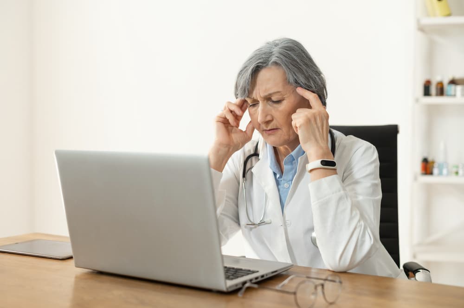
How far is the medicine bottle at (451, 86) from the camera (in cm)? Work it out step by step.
Edges: (452, 77), (450, 96)
Actual size ≈ 9.9 cm
Apparent size = √((452 - 450)² + (96 - 77)²) = 19 px
Focal length ≈ 510 px
Depth = focal length × actual size / apparent size = 510 × 9.9 / 19 = 265.7 cm
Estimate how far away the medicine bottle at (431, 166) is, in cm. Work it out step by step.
Edges: (432, 159), (429, 174)
Actual size ≈ 8.6 cm
Apparent size = √((432 - 429)² + (174 - 159)²) = 15 px
Depth = focal length × actual size / apparent size = 510 × 8.6 / 15 = 292.4 cm
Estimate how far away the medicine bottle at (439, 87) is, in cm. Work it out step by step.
Edges: (439, 76), (439, 96)
Actual size ≈ 10.3 cm
Apparent size = 96 - 76 = 20 px
Depth = focal length × actual size / apparent size = 510 × 10.3 / 20 = 262.6 cm
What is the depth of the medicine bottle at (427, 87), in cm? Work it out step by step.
Edges: (427, 79), (427, 96)
Actual size ≈ 9.2 cm
Apparent size = 96 - 79 = 17 px
Depth = focal length × actual size / apparent size = 510 × 9.2 / 17 = 276.0 cm
